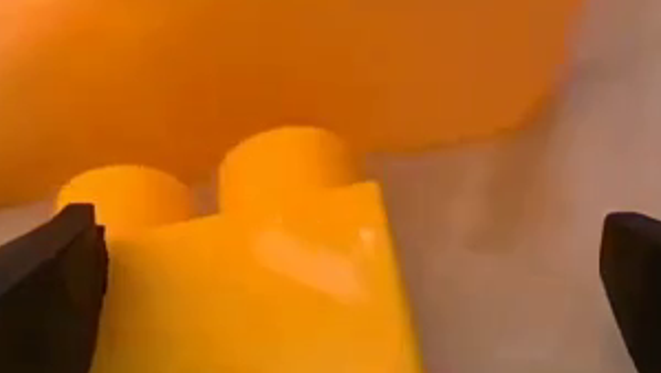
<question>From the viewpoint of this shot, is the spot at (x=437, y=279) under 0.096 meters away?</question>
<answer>No</answer>
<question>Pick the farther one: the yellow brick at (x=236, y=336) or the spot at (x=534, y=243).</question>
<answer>It would be the spot at (x=534, y=243).</answer>
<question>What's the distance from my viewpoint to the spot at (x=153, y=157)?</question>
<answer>The spot at (x=153, y=157) sits about 0.149 meters away.</answer>
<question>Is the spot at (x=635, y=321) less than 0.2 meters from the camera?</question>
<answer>Yes</answer>
